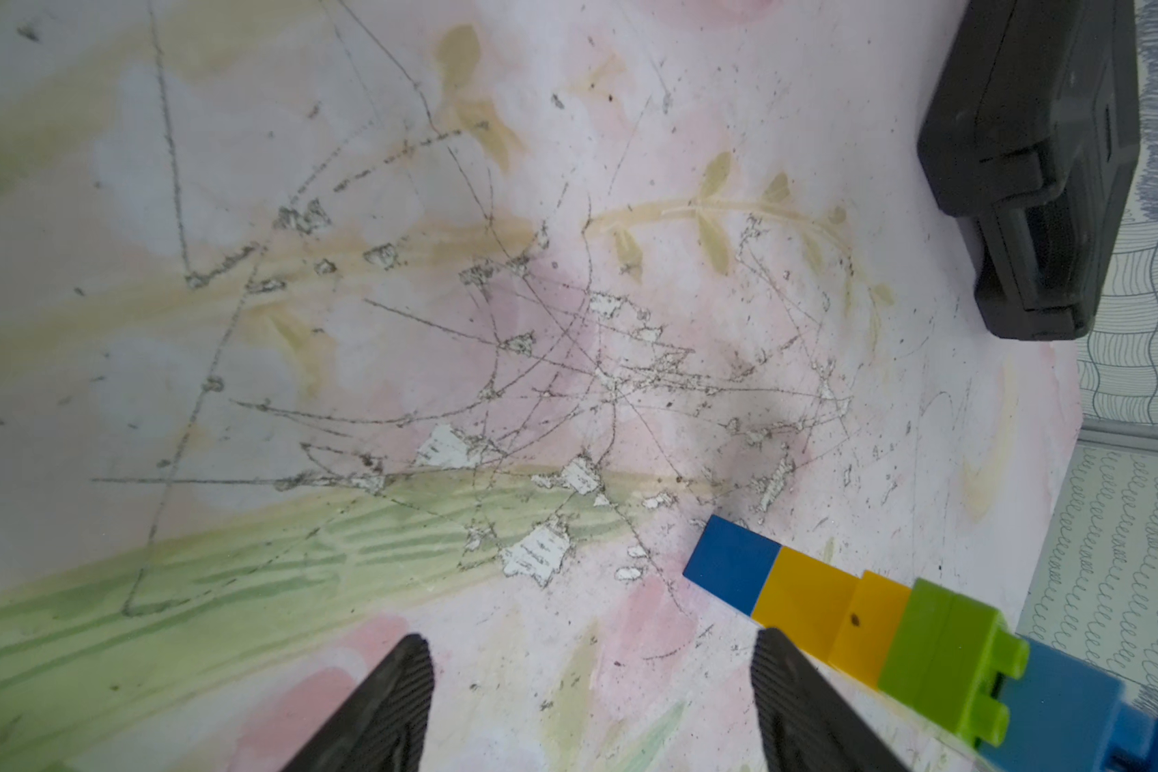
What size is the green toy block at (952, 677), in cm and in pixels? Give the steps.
Actual size ≈ 3.1 cm
Edge pixels: (936, 722), (980, 603)
Size in the image = sqrt((980 - 936)^2 + (722 - 603)^2) = 127 px
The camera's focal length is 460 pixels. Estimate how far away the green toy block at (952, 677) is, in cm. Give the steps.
Depth = focal length * actual size / size in the image = 460 * 3.1 / 127 = 11.2 cm
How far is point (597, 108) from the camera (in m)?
0.16
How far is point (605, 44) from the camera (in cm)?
16.3
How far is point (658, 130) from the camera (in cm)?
18.0
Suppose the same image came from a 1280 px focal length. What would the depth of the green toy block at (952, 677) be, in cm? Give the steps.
Depth = focal length * actual size / size in the image = 1280 * 3.1 / 127 = 31.2 cm
